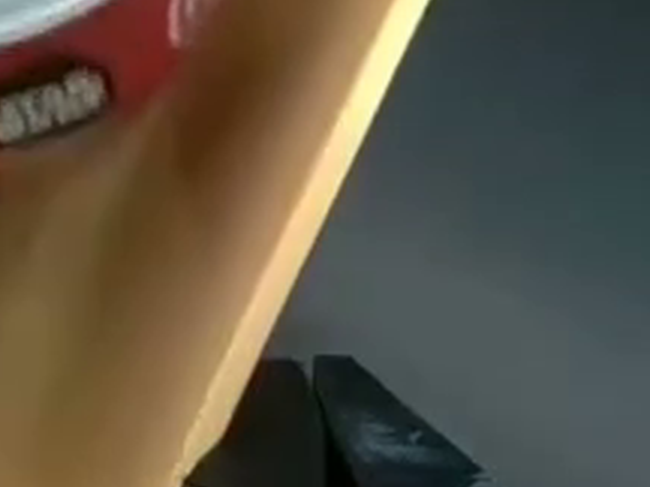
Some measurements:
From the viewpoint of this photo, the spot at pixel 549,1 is 20.9 centimeters away.
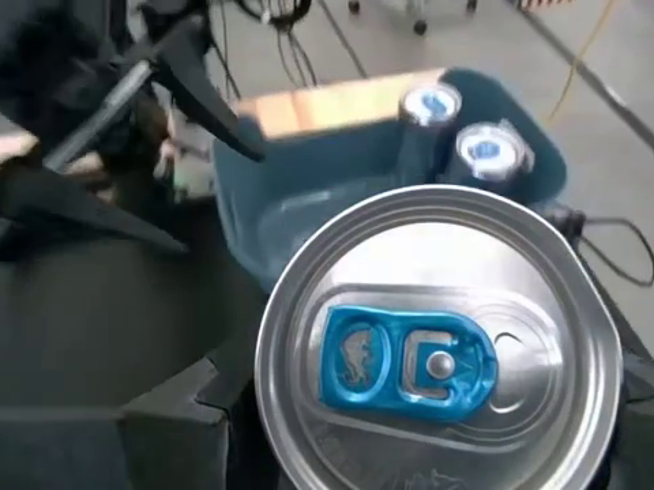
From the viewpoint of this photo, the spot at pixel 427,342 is 7.1 centimeters away.
